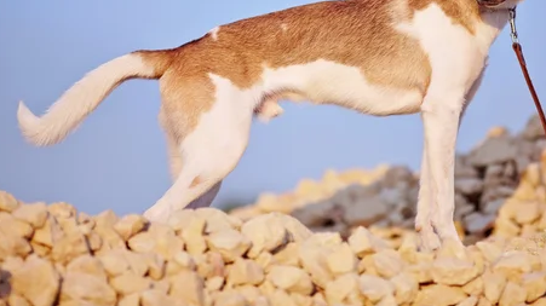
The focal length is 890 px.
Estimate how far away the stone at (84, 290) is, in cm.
400.0
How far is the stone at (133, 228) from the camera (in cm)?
444.5
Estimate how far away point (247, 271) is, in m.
4.45
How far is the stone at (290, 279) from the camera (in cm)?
448.4
